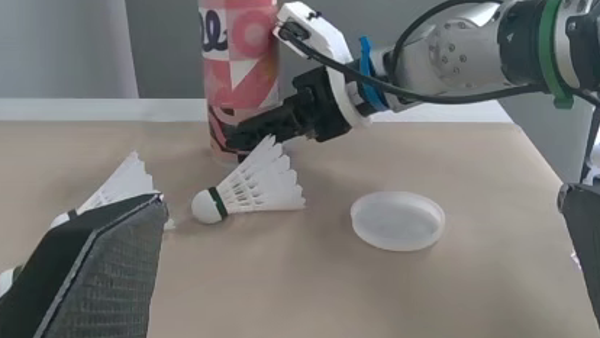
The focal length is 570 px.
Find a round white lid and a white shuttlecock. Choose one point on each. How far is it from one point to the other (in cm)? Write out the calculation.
Round white lid: pixel (399, 221), depth ≈ 44.1 cm
White shuttlecock: pixel (264, 180), depth ≈ 44.3 cm
Difference across the image ≈ 10.9 cm
Depth difference = 44.3 - 44.1 = 0.2 cm
Distance = sqrt(difference across the image^2 + depth difference^2) = sqrt(10.9^2 + 0.2^2) = 10.9 cm
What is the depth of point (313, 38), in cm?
47.1
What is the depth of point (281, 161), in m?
0.446
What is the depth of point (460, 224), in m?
0.448
